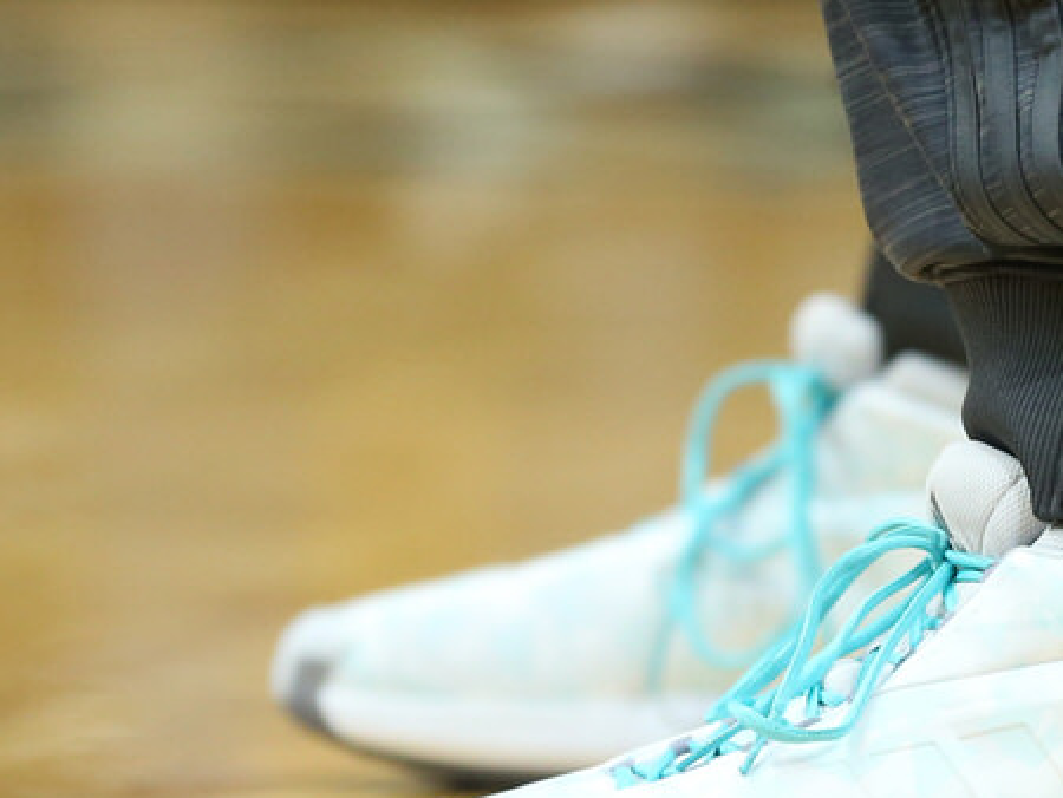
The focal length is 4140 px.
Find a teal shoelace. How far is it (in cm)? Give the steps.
Pixel: (832, 664)
Opposite edges: (620, 782), (960, 551)
Apparent span = √((960 − 620)² + (782 − 551)²) = 411 px
True span ≈ 11.9 cm
Depth = focal length × true span / apparent span = 4140 × 11.9 / 411 = 119.9 cm
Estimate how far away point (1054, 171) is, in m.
1.122
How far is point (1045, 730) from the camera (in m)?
1.169
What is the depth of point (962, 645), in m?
1.173
